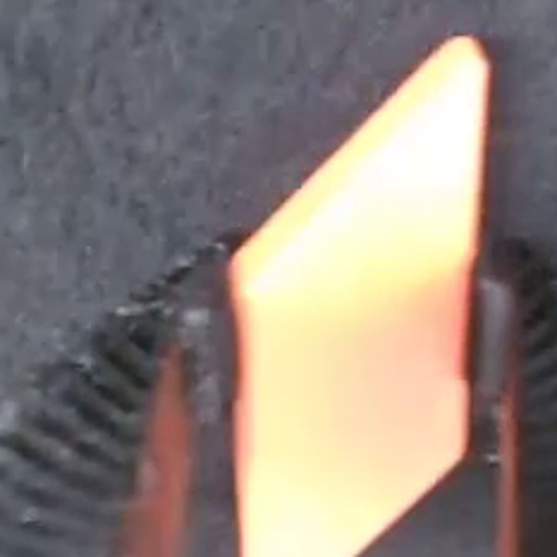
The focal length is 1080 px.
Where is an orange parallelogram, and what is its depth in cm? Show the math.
Position in the image: (350, 288)
Opposite edges: (238, 333), (465, 346)
Apparent span = √((465 − 238)² + (346 − 333)²) = 227 px
Physical span ≈ 2.4 cm
Distance = focal length × physical span / apparent span = 1080 × 2.4 / 227 = 11.4 cm
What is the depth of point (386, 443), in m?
0.12
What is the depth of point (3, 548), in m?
0.09
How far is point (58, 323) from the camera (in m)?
0.12
